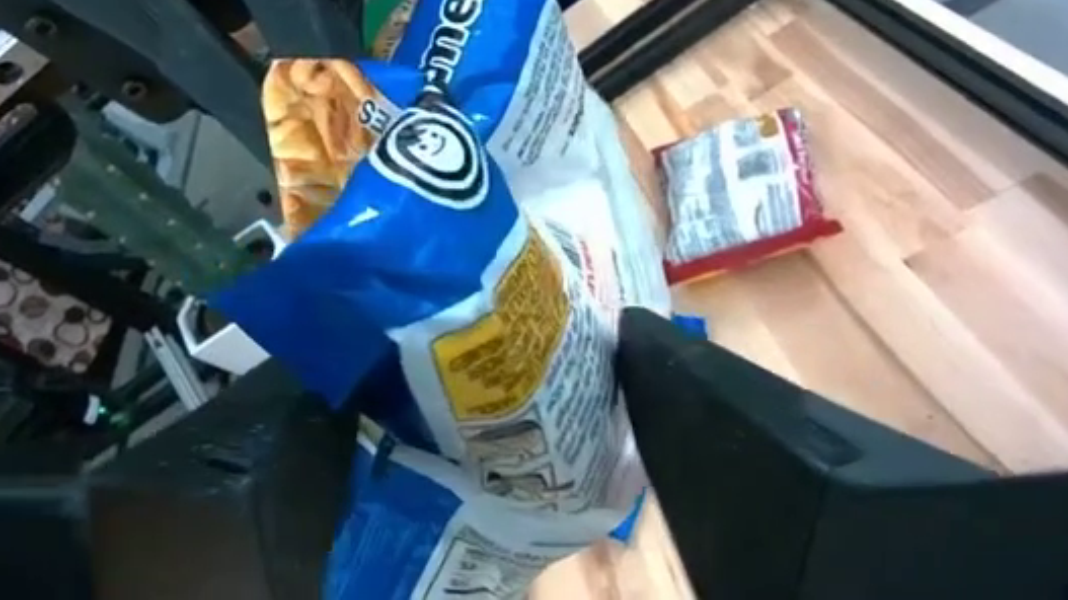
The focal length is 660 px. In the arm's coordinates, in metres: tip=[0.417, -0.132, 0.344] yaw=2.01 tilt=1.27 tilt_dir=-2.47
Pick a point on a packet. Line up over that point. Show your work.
Packet: pixel (746, 213)
Going straight down, the gripper lands at: (507, 345)
Error right in the image ≈ 0.038 m
Error up in the image ≈ 0.262 m
Image right, in the arm's axes = (cos(yaw), sin(yaw)) = (cos(2.01), sin(2.01)) = (-0.425, 0.905)
Image up, in the arm's axes = (-sin(yaw), cos(yaw)) = (-0.905, -0.425)
Move = error right * image right + error up * image up = 0.038 * (-0.425, 0.905) + 0.262 * (-0.905, -0.425) = (-0.253, -0.077) m
Target = tip + move = (0.417, -0.132) + (-0.253, -0.077) = (0.164, -0.209) m
Distance to move = sqrt((-0.253)^2 + (-0.077)^2) = 0.264 m
Lined up to begin with (within 0.02 m)? 0.264 >= 0.02, so no
